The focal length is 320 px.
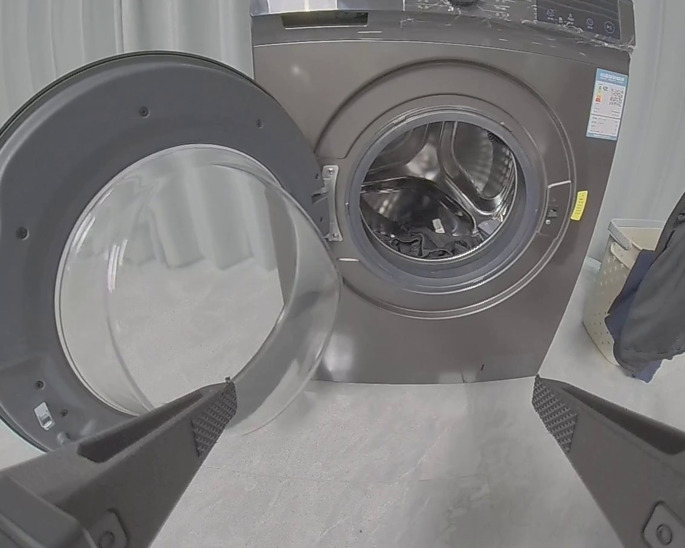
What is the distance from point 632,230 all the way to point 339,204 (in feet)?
2.797

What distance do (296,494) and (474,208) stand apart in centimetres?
76.8

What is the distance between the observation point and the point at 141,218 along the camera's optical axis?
0.782ft

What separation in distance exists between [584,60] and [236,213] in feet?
1.719

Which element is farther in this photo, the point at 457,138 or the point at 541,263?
the point at 457,138

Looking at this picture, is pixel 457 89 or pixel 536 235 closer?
pixel 457 89

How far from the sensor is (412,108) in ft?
1.335

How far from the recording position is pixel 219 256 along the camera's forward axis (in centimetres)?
33.3

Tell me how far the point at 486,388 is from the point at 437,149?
599 mm

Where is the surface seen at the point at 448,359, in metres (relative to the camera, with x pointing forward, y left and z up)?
(0.675, -0.229, -0.195)

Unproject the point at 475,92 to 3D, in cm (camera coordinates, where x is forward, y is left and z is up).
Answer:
(37.9, -18.8, 25.8)

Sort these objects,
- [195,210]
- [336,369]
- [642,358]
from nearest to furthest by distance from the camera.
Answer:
[195,210]
[642,358]
[336,369]

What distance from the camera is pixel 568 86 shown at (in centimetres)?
34.0

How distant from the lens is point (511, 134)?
400 mm

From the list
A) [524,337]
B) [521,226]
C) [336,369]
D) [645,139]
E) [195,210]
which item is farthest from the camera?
[645,139]

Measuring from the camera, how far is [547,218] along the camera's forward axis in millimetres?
471

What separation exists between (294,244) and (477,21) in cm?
38.1

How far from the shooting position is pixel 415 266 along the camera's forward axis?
2.013 ft

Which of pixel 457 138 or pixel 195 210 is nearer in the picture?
pixel 195 210

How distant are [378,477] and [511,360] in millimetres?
384

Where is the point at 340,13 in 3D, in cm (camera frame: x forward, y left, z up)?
(33.2, 1.1, 34.0)

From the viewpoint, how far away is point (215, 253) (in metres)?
0.327

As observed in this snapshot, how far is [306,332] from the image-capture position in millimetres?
404
